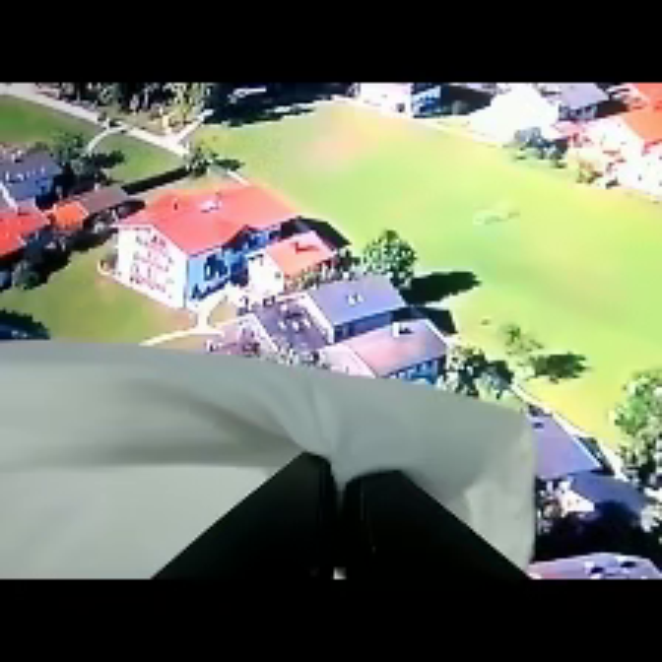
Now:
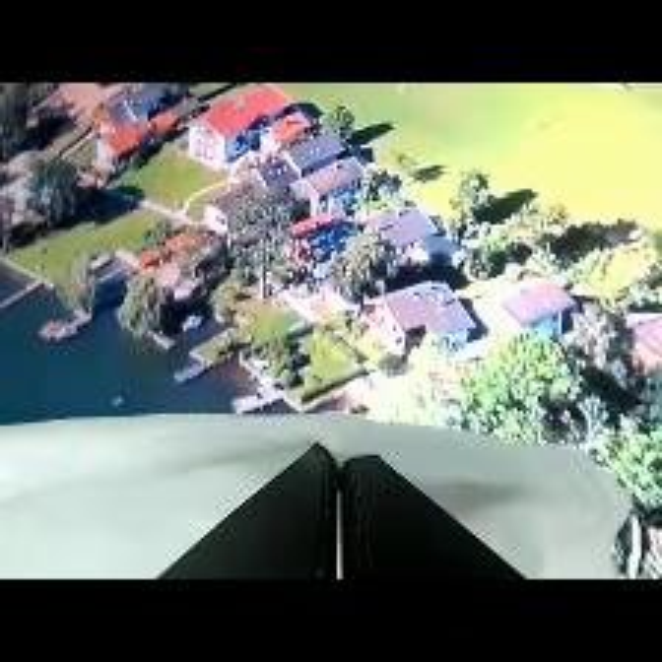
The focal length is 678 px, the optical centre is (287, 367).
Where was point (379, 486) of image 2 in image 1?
on the gripper
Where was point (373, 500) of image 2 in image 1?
on the gripper
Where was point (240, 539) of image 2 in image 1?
on the gripper
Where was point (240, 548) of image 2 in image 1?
on the gripper
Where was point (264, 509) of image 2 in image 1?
on the gripper
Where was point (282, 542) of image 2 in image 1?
on the gripper
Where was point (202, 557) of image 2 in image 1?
on the gripper
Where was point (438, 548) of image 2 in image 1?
on the gripper
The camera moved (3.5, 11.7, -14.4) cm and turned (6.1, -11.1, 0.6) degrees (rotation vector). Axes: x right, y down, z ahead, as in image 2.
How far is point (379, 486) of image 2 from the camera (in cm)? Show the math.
In image 1: it moves with the camera, so can't triangulate
Estimated depth ≈ 14.3 cm
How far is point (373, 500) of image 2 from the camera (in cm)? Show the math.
In image 1: it moves with the camera, so can't triangulate
Estimated depth ≈ 13.8 cm
